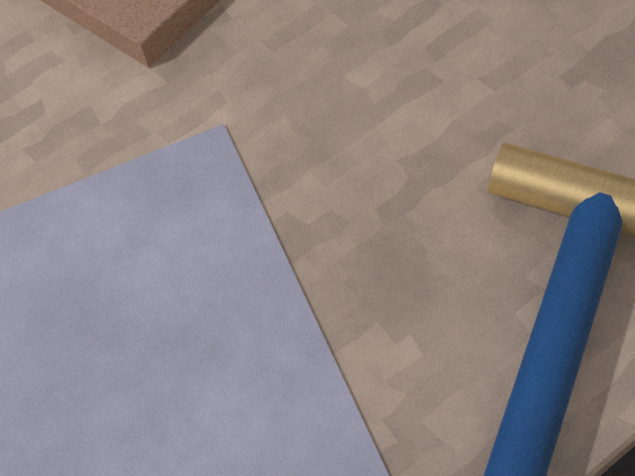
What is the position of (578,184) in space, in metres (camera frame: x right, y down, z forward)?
(0.127, -0.026, 0.465)

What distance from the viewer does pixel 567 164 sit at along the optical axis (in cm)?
47.2

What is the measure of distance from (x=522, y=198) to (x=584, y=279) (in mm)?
58

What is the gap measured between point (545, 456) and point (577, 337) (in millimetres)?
57

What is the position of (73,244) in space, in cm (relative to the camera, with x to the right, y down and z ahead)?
(-12.8, 0.3, 50.3)

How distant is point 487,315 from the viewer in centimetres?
46.5

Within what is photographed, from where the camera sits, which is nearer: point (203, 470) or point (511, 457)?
point (511, 457)

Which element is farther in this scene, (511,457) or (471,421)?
(471,421)

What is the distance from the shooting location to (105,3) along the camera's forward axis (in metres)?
0.558

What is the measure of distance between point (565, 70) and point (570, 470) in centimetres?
22.6

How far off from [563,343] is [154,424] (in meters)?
0.193

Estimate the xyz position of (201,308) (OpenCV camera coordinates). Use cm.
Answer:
(-5.8, 3.6, 47.8)

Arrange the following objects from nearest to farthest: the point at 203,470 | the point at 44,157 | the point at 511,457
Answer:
the point at 511,457
the point at 203,470
the point at 44,157

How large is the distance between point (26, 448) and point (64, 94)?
0.692 feet

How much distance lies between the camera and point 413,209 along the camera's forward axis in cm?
49.8

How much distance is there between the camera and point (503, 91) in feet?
1.737

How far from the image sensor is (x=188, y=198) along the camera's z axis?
1.676 feet

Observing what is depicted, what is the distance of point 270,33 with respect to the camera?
56.5 centimetres

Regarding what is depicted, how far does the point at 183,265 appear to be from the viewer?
0.491m

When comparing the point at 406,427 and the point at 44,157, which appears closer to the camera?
the point at 406,427

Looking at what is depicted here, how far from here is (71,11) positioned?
1.873 feet

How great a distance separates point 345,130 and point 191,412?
17.6 centimetres

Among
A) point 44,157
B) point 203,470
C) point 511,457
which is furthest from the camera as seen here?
point 44,157
